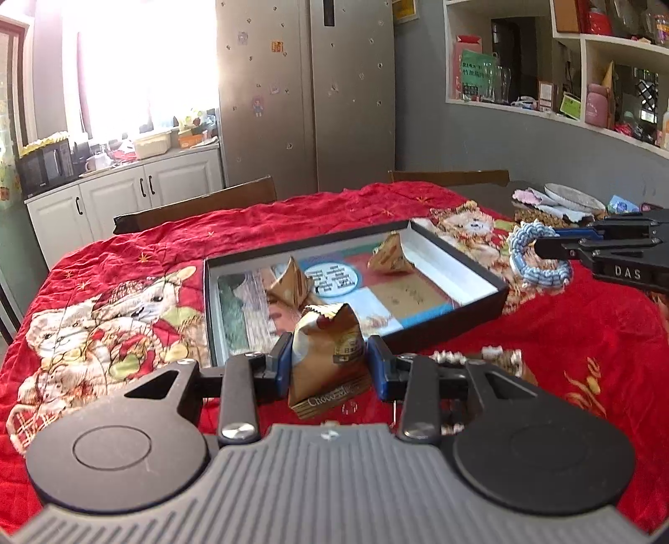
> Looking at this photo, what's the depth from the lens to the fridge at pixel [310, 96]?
approx. 135 cm
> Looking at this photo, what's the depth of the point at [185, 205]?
approx. 79 cm
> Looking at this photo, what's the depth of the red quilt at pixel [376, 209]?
approx. 63 cm
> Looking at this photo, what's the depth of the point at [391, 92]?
approx. 148 cm
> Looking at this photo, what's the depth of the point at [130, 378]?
approx. 26 cm
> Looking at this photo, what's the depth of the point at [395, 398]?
approx. 10 cm
